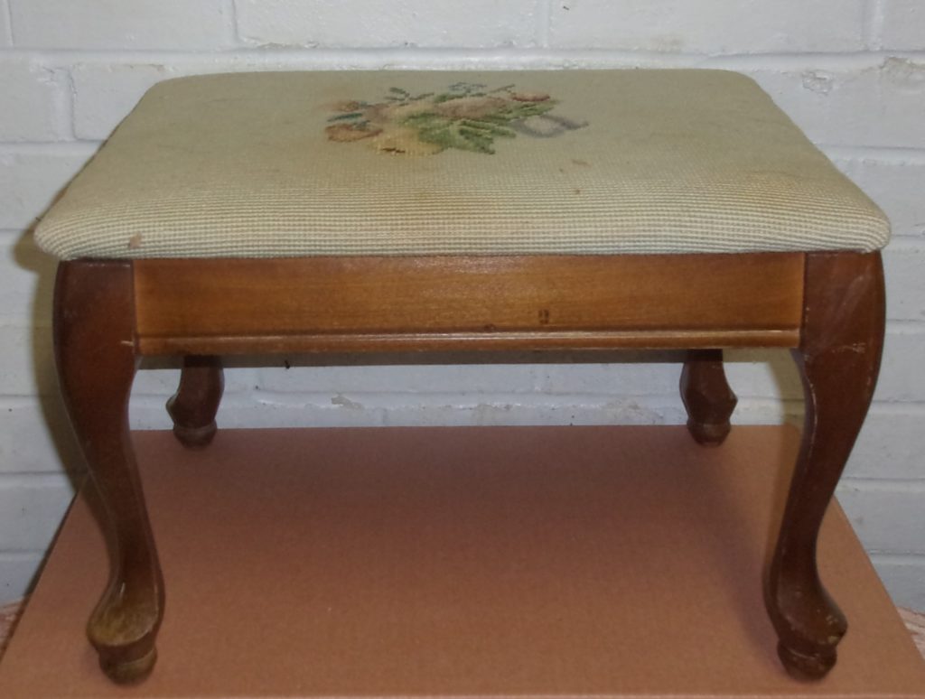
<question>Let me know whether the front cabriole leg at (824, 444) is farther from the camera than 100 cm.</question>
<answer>no</answer>
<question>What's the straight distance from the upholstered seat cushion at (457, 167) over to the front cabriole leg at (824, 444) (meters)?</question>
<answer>Around 0.235 m, point to point.</answer>
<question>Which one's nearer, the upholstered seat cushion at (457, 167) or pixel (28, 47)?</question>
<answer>The upholstered seat cushion at (457, 167), I think.</answer>
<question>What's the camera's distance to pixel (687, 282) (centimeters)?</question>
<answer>79.2 cm.</answer>
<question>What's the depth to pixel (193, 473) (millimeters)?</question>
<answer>Depth: 1098 mm.</answer>
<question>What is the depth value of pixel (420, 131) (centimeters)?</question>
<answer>Roughly 87.8 cm.</answer>
